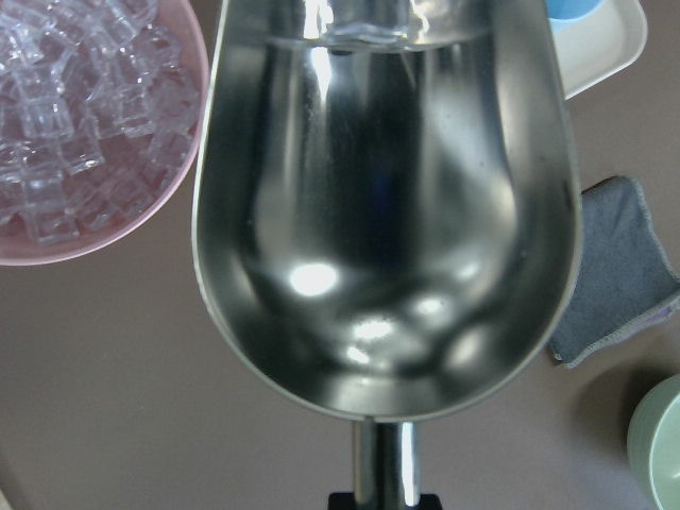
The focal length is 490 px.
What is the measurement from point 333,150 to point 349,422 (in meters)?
0.28

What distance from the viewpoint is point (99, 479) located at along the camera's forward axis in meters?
0.36

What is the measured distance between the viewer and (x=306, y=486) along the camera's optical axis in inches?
14.90

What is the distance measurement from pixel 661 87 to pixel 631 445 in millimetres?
299

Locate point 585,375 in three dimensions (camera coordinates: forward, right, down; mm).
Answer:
(411, 205, 102)

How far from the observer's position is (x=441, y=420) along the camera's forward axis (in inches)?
15.44

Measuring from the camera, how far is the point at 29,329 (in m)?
0.35

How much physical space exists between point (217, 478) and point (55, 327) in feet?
0.53

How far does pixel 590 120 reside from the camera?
408mm

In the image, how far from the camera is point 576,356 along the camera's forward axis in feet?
1.31

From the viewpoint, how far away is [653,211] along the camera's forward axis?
0.42m

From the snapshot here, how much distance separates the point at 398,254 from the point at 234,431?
279mm

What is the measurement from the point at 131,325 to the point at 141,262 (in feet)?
0.15

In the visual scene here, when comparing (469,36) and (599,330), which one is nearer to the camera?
(469,36)

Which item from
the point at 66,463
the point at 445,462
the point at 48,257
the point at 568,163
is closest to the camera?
the point at 568,163

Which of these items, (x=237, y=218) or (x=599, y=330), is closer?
(x=237, y=218)

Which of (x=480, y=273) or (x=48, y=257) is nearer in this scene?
(x=480, y=273)

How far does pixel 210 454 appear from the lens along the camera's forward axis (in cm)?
36.9

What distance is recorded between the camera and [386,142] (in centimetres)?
15.1

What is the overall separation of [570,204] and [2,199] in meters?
0.31

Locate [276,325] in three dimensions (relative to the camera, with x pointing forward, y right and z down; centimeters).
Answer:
(14.1, -1.9, 2.1)

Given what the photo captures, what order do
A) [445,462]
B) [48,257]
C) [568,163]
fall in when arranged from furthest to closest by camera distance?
[445,462] > [48,257] > [568,163]

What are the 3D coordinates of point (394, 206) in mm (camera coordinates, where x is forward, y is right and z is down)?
(149, 16, -14)
